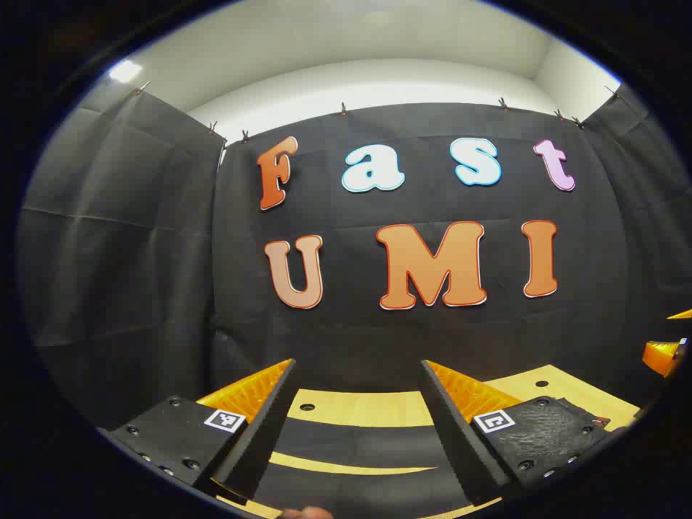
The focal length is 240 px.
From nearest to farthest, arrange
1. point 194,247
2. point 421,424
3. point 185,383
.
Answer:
point 421,424, point 185,383, point 194,247

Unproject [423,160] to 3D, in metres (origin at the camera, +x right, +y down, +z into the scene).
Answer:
(0.305, -0.455, 0.812)

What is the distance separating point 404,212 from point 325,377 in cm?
82.8

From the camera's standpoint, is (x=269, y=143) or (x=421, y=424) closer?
(x=421, y=424)

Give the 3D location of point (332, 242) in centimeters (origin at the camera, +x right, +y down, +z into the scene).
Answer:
(-5.2, -7.4, 88.3)

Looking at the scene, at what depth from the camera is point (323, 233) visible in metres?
0.897

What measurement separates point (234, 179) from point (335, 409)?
125.1 centimetres

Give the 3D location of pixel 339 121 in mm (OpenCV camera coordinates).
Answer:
(-39, -754, 927)

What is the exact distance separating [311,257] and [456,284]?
1.847ft

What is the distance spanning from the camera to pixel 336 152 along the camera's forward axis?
0.912 m

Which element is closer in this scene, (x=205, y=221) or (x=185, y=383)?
(x=185, y=383)

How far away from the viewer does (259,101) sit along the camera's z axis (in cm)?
109.9

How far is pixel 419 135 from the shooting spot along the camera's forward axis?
2.699 ft

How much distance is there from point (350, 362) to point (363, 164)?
90.9 centimetres

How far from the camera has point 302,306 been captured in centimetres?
90.7

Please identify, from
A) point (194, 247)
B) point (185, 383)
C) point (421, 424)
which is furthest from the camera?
point (194, 247)

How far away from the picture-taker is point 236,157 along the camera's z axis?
104.8 centimetres

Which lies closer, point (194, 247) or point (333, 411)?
point (333, 411)

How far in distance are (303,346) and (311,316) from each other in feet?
0.512

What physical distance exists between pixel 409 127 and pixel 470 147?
0.926 feet

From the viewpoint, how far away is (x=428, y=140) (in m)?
0.811

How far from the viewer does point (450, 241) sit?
2.514ft

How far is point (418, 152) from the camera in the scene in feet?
2.688
